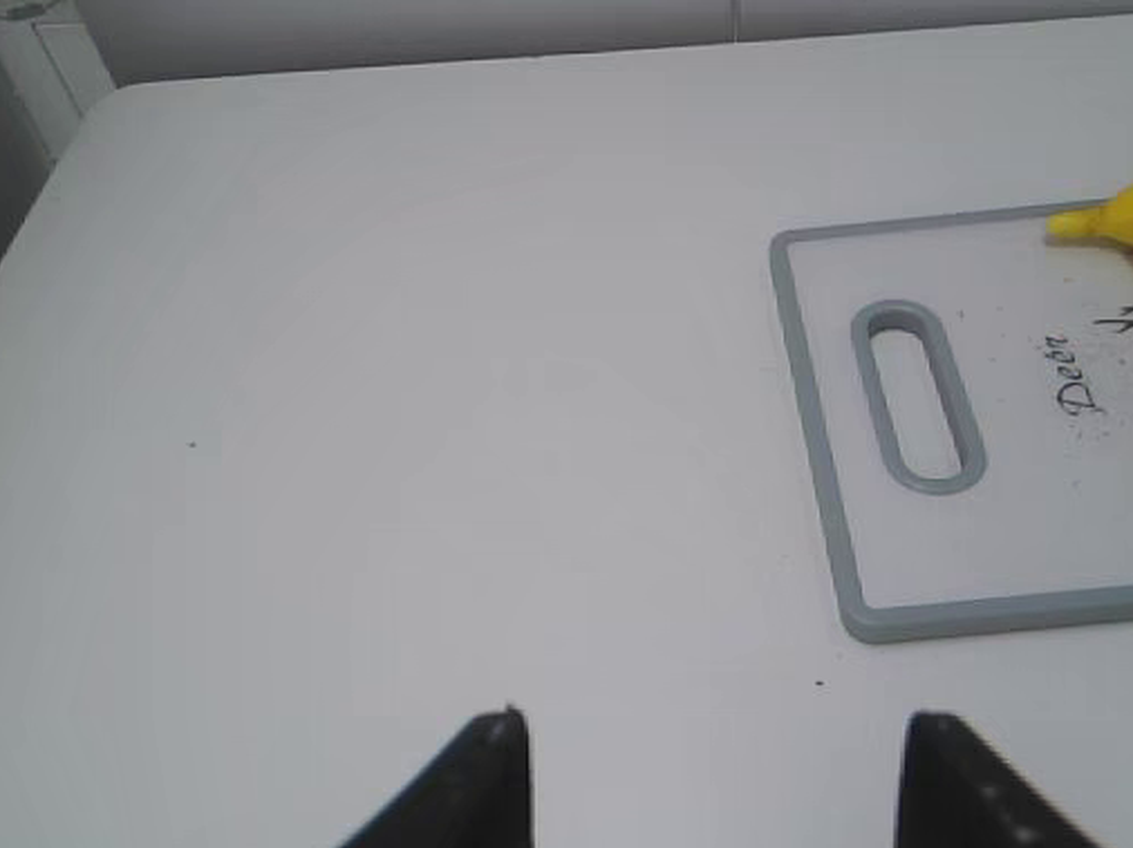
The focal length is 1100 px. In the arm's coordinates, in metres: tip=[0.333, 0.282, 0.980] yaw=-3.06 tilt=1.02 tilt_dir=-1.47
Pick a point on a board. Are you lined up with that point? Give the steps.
Board: pixel (979, 540)
Where the gripper would land if it went straight down: below the picture
Error right in the picture ≈ 0.095 m
Error up in the picture ≈ 0.191 m
Picture right, in the arm's axes = (cos(yaw), sin(yaw)) = (cos(-3.06), sin(-3.06)) = (-0.997, -0.082)
Picture up, in the arm's axes = (-sin(yaw), cos(yaw)) = (0.082, -0.997)
Move = error right · picture right + error up · picture up = 0.095 · (-0.997, -0.082) + 0.191 · (0.082, -0.997) = (-0.079, -0.198) m
Goal = tip + move = (0.333, 0.282) + (-0.079, -0.198) = (0.254, 0.084) m
Length of the move = √((-0.079)² + (-0.198)²) = 0.213 m
Lined up (within 0.02 m)? 0.213 ≥ 0.02, so no
